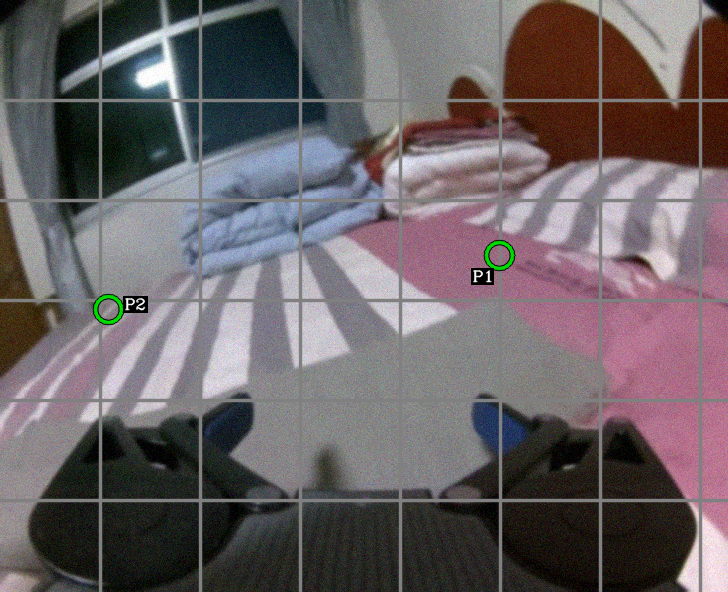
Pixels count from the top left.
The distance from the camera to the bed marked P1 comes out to 46.7 cm.
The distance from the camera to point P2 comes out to 92.5 cm.
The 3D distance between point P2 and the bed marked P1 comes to 117.1 cm.
